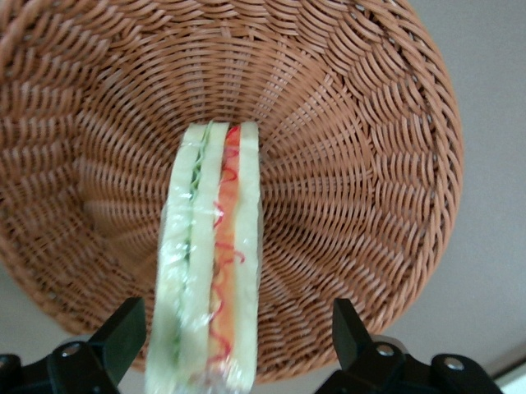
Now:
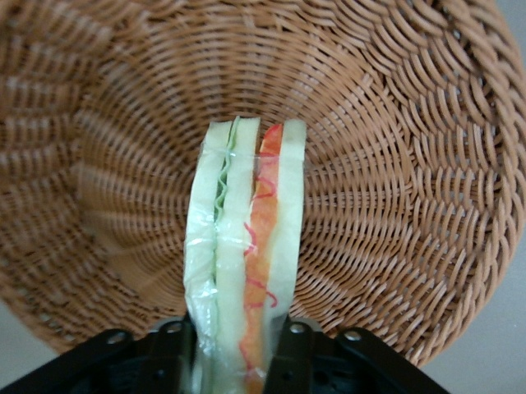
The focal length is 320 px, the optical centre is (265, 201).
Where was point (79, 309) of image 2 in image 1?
[82, 289]
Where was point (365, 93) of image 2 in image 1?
[327, 91]
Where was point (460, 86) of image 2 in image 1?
[400, 83]
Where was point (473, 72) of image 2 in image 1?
[408, 71]
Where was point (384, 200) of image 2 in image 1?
[348, 184]
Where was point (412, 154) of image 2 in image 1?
[371, 143]
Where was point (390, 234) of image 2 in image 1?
[356, 214]
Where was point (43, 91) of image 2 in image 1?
[50, 94]
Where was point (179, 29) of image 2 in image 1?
[167, 39]
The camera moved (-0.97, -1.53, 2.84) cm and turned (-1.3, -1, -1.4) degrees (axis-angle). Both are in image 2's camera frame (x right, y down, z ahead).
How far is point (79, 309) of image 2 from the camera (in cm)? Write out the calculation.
Match in image 1: (82, 289)
Lens distortion: small
Without the rotation = (82, 289) rotated by (1.3, 1, 1.4) degrees = (88, 276)
Parallax in y = 276 - 309 = -33 px
Pixels from centre = 276 - 201 = 75 px
Depth = (focal length · move down - pixels from centre · move ahead) / parallax = (320 · (-1.53) - 75 · 2.84) / (-33) = (-489.6 - 213) / (-33) = -702.6 / (-33) = 21.3 cm
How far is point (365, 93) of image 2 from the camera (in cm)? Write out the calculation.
Match in image 1: (327, 91)
Lens distortion: small
Without the rotation = (327, 91) rotated by (1.3, 1, 1.4) degrees = (336, 84)
Parallax in x = 336 - 365 = -29 px
Pixels from centre = 336 - 265 = 71 px
Depth = (focal length · move right - pixels from centre · move ahead) / parallax = (320 · (-0.97) - 71 · 2.84) / (-29) = (-310.4 - 201.64) / (-29) = -512.04 / (-29) = 17.7 cm
